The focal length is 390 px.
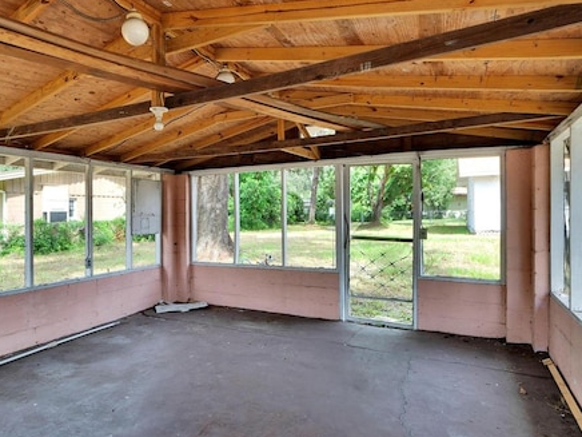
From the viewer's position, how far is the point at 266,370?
156 inches

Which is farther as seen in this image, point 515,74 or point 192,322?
point 192,322

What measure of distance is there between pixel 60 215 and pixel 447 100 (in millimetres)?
4725

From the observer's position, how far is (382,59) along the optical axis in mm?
2181

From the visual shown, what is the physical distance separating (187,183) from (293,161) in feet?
6.50

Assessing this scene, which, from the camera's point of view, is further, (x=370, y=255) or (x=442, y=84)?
(x=370, y=255)

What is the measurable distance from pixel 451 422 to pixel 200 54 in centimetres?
340

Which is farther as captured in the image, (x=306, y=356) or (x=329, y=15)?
(x=306, y=356)

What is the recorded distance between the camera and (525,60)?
8.36 feet

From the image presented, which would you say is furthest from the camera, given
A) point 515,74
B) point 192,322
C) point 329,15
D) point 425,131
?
point 192,322

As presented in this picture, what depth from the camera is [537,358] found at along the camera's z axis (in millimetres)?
4542

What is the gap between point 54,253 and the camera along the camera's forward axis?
4.78m

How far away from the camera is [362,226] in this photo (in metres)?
5.75

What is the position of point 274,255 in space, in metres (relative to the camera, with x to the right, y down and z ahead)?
(-0.29, 0.59, 6.23)

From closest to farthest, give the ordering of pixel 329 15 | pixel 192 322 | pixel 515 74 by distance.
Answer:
pixel 329 15, pixel 515 74, pixel 192 322

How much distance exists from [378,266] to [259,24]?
13.8ft

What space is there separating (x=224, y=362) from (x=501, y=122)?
3.48m

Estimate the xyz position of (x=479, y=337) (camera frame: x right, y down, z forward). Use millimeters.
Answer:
(2248, 1432, 5148)

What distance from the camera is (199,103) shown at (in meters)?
2.68

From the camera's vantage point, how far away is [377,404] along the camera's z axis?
3385mm

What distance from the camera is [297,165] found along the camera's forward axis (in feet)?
19.5

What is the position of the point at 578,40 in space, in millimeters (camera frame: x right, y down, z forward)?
(1549, -974, 2335)

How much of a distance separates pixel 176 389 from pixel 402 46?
3.22m
